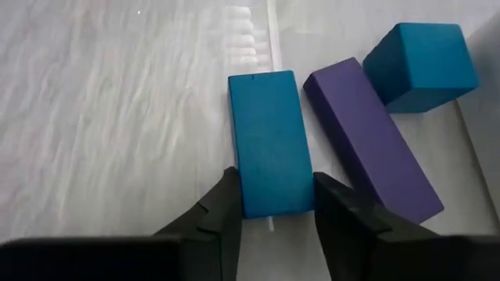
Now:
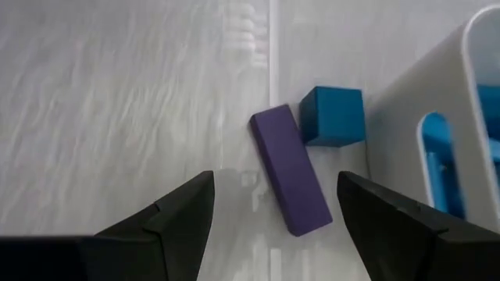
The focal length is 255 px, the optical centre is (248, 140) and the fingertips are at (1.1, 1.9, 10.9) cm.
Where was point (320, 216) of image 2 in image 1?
[428, 203]
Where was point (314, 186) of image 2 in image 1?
[410, 162]
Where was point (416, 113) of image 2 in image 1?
out of view
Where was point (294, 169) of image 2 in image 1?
[378, 142]
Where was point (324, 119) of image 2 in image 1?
[417, 66]
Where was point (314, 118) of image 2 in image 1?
[400, 67]
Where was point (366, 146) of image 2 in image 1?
[456, 106]
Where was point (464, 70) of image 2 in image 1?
out of view
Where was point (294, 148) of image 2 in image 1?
[375, 112]
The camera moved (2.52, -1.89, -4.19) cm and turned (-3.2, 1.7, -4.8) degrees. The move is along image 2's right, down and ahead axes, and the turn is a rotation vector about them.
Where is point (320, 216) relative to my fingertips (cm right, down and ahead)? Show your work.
Match in image 1: (428, 203)
Lens distortion: small
With the camera's turn undone = (428, 203) rotated by (3.2, -1.7, 4.8) degrees = (410, 201)
Shift in x = 410 - 320 = 90 px
Pixels from centre = 410 - 248 = 162 px
Depth = (focal length * move right - pixels from centre * move ahead) / shift = (255 * 2.52 - 162 * (-4.19)) / 90 = (642.6 - (-678.78)) / 90 = 1321.38 / 90 = 14.7 cm
Right of the camera = (x - centre x) * depth / focal length = (320 - 248) * 14.7 / 255 = 4.2 cm
Down from the camera = (y - centre y) * depth / focal length = (216 - 140) * 14.7 / 255 = 4.4 cm
From the fingertips = (right, down, depth) - fingertips = (4.2, 4.4, 14.7) - (1.1, 1.9, 10.9) = (3.1, 2.5, 3.8) cm
Is that point where the fingertips would close? no
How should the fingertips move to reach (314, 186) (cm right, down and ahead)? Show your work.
Match in image 1: (410, 162)
Lens distortion: small
With the camera's turn undone = (410, 162) rotated by (3.2, -1.7, 4.8) degrees = (397, 160)
Shift in x = 397 - 314 = 83 px
Pixels from centre = 397 - 248 = 149 px
Depth = (focal length * move right - pixels from centre * move ahead) / shift = (255 * 2.52 - 149 * (-4.19)) / 83 = (642.6 - (-624.31)) / 83 = 1266.91 / 83 = 15.3 cm
Right of the camera = (x - centre x) * depth / focal length = (314 - 248) * 15.3 / 255 = 4.0 cm
Down from the camera = (y - centre y) * depth / focal length = (186 - 140) * 15.3 / 255 = 2.8 cm
From the fingertips = (right, down, depth) - fingertips = (4.0, 2.8, 15.3) - (1.1, 1.9, 10.9) = (2.9, 0.9, 4.4) cm
Is that point where the fingertips would close? no
